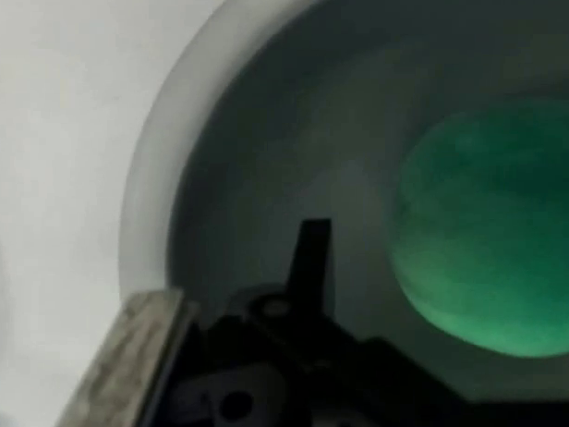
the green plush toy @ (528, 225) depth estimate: 12.7 cm.
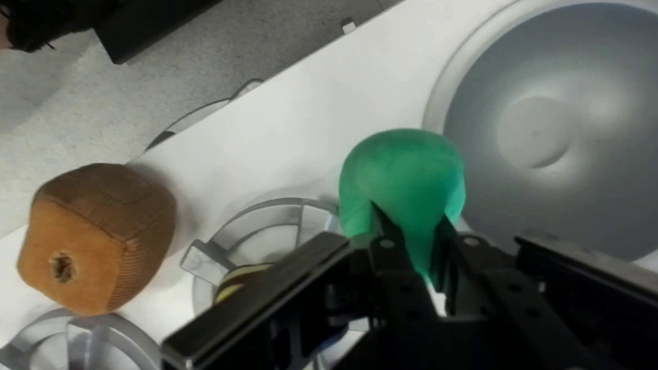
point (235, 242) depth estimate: 26.7 cm.
